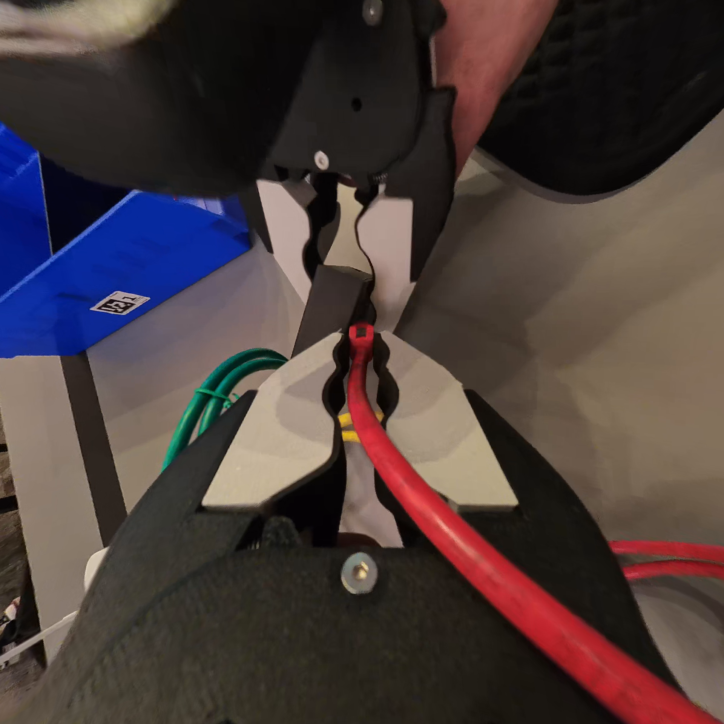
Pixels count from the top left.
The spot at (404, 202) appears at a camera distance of 12 cm.
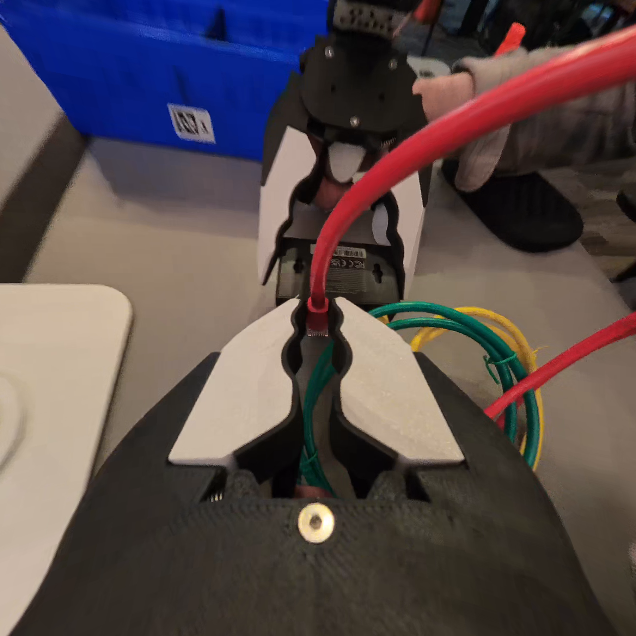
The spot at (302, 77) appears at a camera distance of 18 cm.
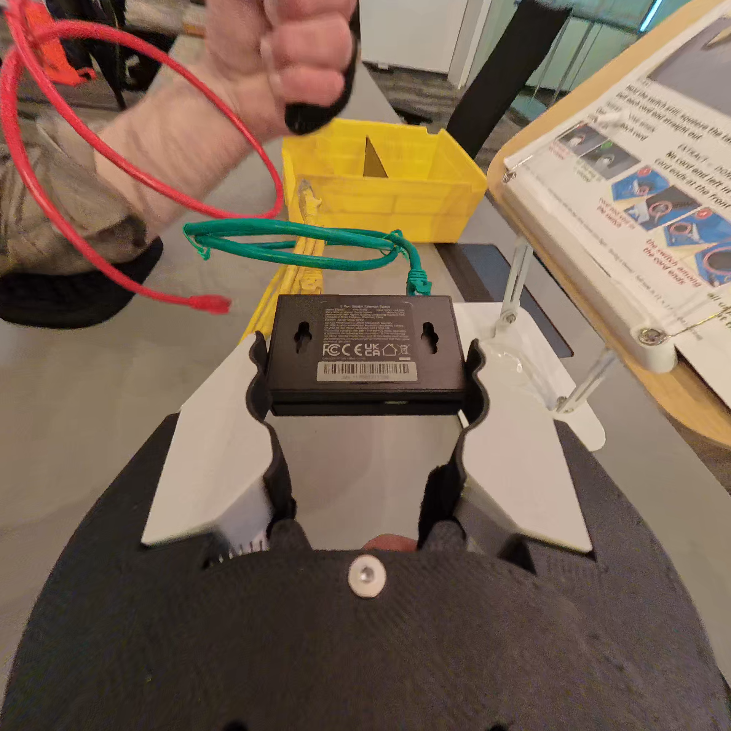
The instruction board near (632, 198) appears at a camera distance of 23 cm.
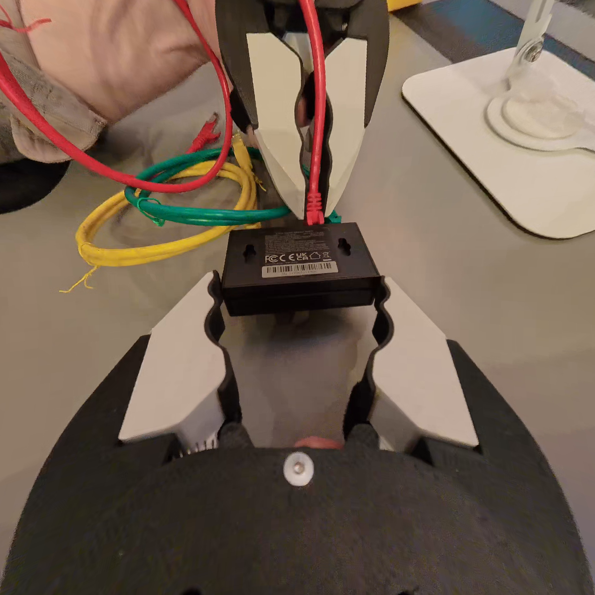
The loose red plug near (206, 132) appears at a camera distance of 24 cm.
